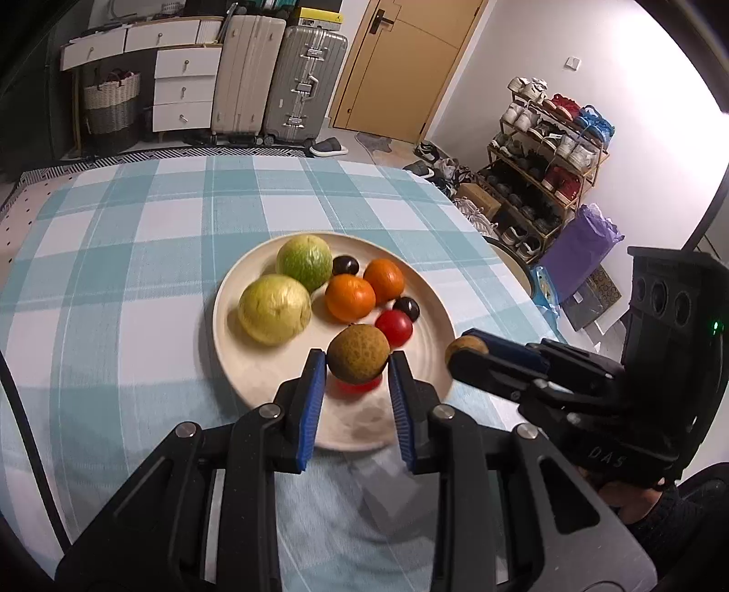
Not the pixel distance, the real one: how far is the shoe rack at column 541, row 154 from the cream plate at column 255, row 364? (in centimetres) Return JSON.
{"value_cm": 208.0}
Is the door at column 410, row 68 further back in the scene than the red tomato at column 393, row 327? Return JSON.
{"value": true}
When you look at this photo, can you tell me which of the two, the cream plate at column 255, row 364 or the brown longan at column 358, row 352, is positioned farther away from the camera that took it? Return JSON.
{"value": "cream plate"}
